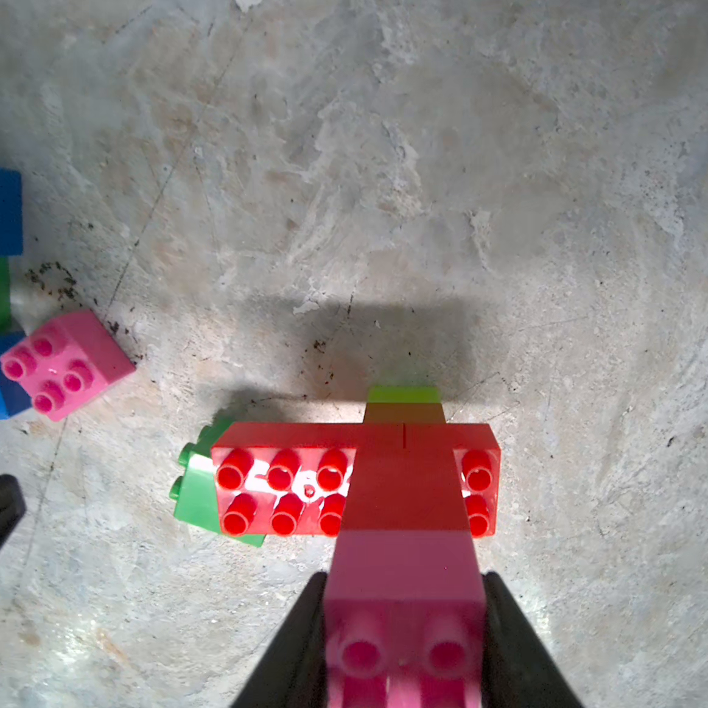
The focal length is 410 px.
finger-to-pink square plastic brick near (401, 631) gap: 1.6 centimeters
